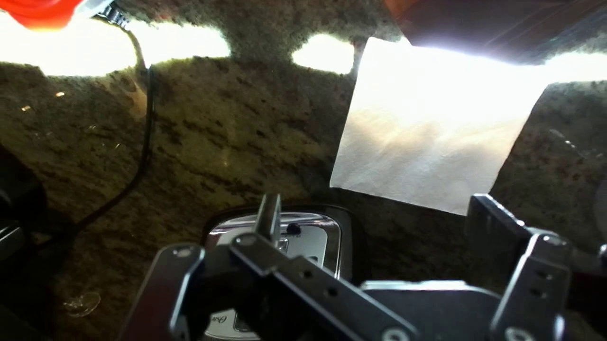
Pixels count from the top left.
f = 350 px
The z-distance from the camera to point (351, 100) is 319 mm.
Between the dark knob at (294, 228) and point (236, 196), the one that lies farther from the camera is point (236, 196).
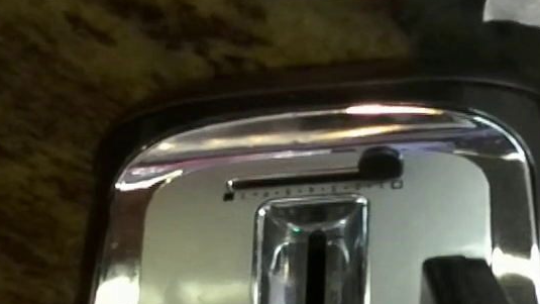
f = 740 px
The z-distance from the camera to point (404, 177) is 221 mm.
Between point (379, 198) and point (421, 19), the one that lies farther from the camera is point (421, 19).
